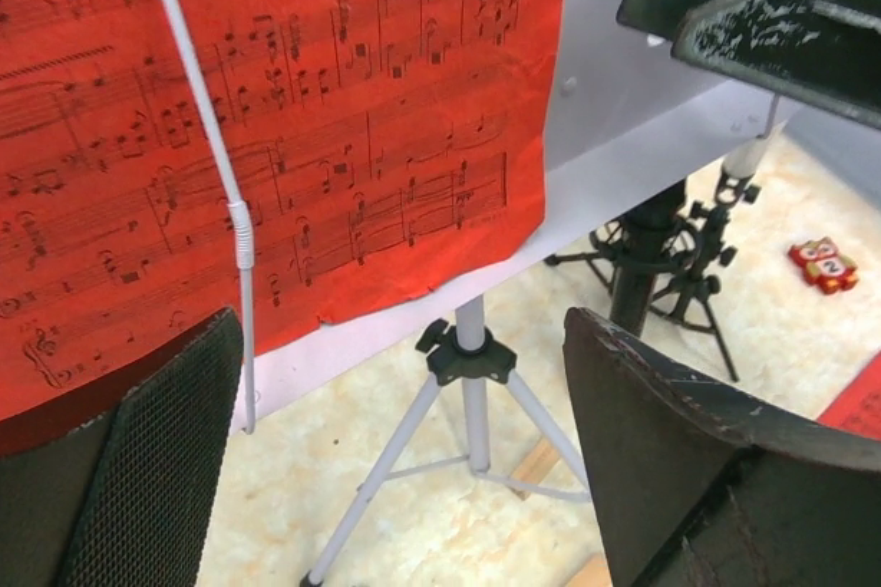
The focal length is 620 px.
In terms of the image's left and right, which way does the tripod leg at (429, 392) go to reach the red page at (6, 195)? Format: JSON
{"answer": "left"}

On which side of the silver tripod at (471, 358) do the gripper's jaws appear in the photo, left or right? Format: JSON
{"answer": "left"}

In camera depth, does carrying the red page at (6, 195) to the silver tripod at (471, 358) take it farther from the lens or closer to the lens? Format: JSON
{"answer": "farther"}

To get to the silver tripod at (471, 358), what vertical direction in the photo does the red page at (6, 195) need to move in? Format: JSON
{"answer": "down"}

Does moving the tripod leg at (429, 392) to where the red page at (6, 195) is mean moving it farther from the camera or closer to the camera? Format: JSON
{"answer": "closer"}

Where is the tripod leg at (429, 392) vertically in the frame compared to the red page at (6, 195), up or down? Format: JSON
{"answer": "down"}

